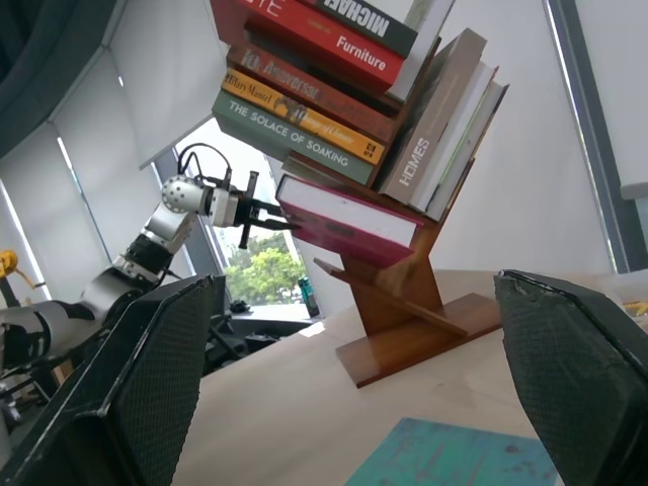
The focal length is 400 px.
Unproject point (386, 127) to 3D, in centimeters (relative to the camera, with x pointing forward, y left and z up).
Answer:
(48.9, -8.2, 14.3)

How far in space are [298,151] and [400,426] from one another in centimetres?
32.3

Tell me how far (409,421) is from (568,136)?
74.7cm

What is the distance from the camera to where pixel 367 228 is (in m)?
0.459

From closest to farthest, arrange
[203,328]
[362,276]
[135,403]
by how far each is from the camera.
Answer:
1. [135,403]
2. [203,328]
3. [362,276]

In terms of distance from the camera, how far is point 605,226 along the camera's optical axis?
0.805 metres

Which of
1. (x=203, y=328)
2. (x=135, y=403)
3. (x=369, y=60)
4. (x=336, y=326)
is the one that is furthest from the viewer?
(x=336, y=326)

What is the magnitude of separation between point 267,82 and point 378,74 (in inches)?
5.01

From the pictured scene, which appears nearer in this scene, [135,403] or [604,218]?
[135,403]

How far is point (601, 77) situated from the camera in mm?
796

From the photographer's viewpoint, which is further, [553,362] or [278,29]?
[278,29]

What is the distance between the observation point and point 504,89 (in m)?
0.520

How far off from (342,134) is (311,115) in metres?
0.043

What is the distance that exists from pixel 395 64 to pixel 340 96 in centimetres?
7.1

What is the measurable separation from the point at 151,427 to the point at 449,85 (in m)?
0.528

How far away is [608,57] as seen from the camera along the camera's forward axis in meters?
0.781

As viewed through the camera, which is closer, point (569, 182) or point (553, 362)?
point (553, 362)

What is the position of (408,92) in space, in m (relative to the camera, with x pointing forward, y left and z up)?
(0.485, -0.109, 0.184)

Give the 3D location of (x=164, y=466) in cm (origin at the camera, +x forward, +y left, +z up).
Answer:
(6.8, 2.7, -3.8)

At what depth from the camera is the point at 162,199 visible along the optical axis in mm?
574

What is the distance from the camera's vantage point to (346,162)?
0.494m

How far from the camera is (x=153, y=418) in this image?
0.065 meters

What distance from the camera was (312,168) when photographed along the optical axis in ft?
1.653
